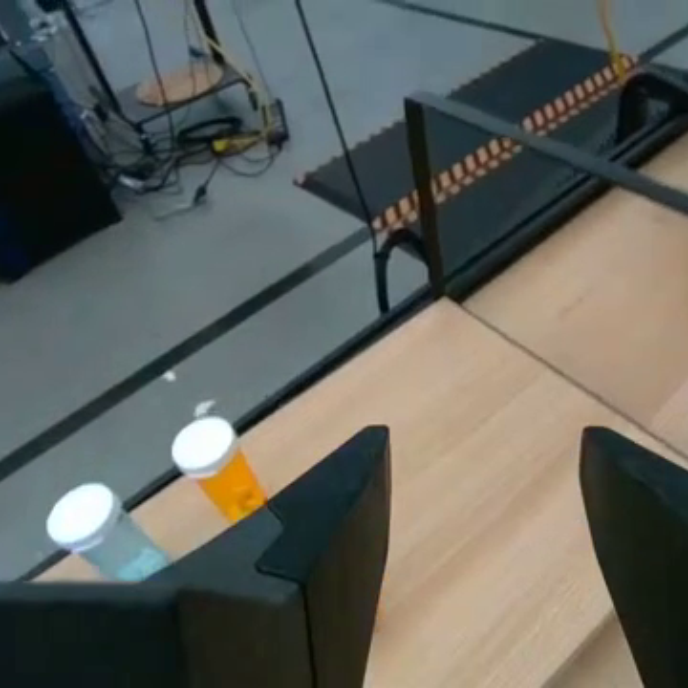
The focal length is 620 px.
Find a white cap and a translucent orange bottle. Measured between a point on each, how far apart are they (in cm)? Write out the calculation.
White cap: pixel (86, 509), depth ~ 24.4 cm
Translucent orange bottle: pixel (211, 459), depth ~ 25.3 cm
Gap in the image plane ~ 5.0 cm
Depth gap = 25.3 - 24.4 = 0.9 cm
Distance = sqrt(gap in the image plane**2 + depth gap**2) = sqrt(5.0**2 + 0.9**2) = 5.1 cm
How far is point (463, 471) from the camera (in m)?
0.308
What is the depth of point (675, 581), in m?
0.073
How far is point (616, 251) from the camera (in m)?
0.478
